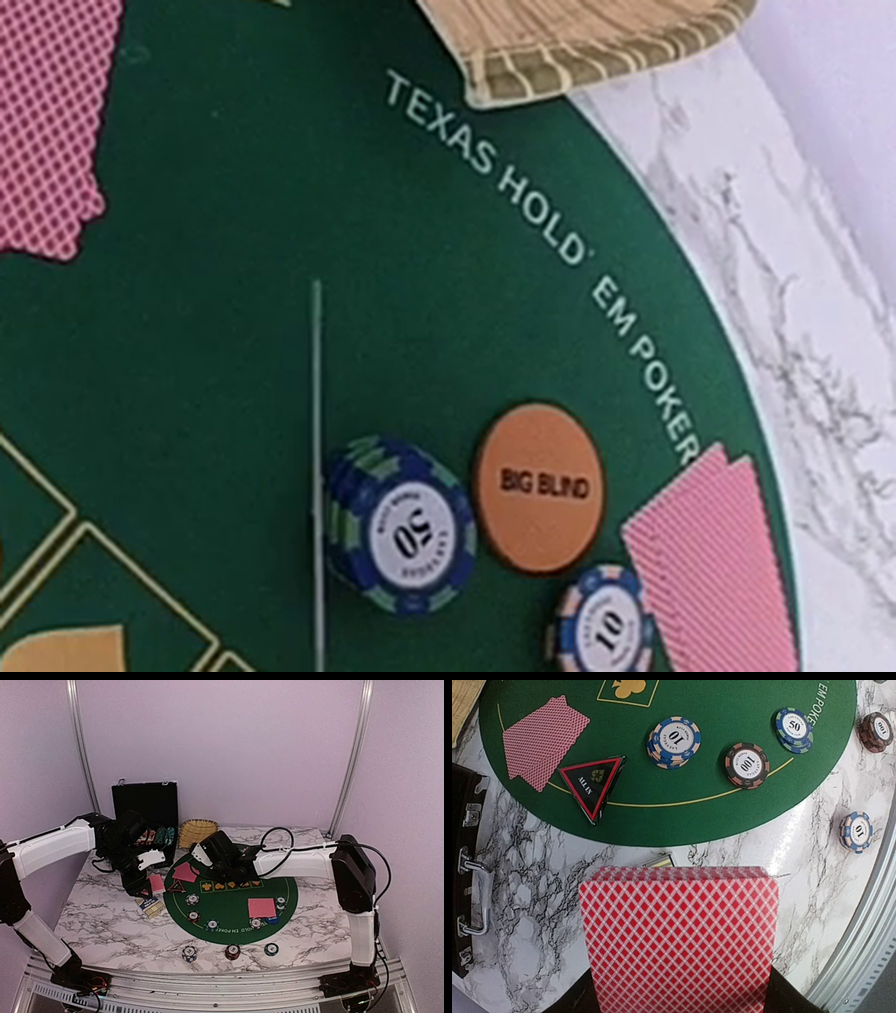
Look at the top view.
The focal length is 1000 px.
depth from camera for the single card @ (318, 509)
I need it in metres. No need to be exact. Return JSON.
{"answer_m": 0.24}
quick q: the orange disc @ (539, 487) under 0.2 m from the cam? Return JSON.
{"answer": false}
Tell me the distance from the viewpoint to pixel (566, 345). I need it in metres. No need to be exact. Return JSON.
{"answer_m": 0.31}
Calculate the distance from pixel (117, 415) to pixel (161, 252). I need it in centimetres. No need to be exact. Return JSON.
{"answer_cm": 4}
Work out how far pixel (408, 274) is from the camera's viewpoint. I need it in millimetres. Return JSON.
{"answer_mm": 276}
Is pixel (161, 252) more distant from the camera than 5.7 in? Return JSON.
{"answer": true}
